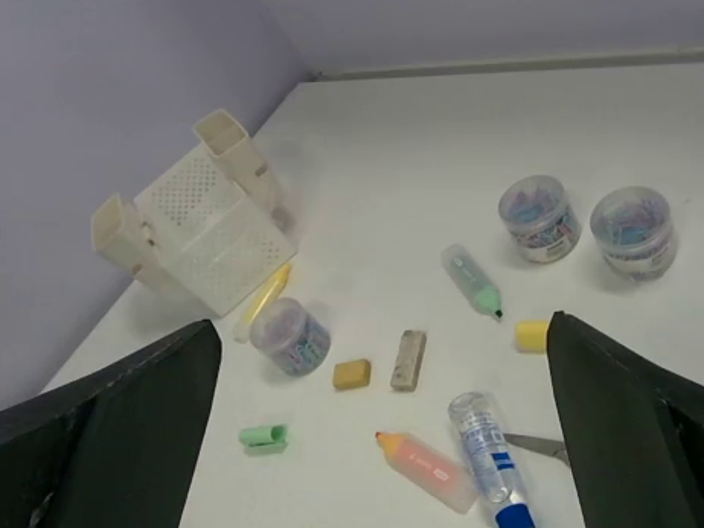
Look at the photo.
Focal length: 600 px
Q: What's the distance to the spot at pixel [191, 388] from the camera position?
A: around 13.2 centimetres
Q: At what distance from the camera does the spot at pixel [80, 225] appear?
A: around 85.3 centimetres
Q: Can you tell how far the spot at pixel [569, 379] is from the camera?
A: around 12.8 centimetres
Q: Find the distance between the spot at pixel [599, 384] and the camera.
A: around 10.8 centimetres
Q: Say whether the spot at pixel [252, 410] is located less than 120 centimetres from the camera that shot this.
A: yes
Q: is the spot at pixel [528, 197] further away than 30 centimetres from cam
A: yes
